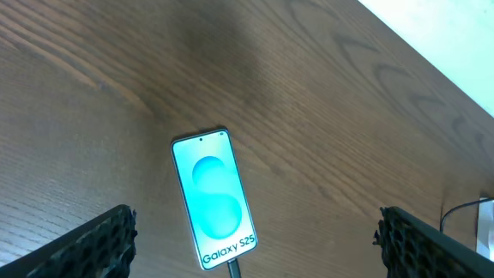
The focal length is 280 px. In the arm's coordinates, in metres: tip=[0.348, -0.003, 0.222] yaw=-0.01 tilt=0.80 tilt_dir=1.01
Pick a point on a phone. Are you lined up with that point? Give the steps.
Phone: at (214, 197)
Going straight down, the gripper lands at: (151, 194)
Error right in the image ≈ 0.067 m
Error up in the image ≈ -0.004 m
Image right, in the arm's axes = (cos(yaw), sin(yaw)) = (cos(-0.01), sin(-0.01)) = (1.000, -0.010)
Image up, in the arm's axes = (-sin(yaw), cos(yaw)) = (0.010, 1.000)
Move = error right * image right + error up * image up = 0.067 * (1.000, -0.010) + (-0.004) * (0.010, 1.000) = (0.067, -0.005) m
Goal = tip + move = (0.348, -0.003) + (0.067, -0.005) = (0.415, -0.008) m
Length of the move = sqrt(0.067^2 + (-0.005)^2) = 0.067 m
Lined up (within 0.02 m)? 0.067 >= 0.02, so no
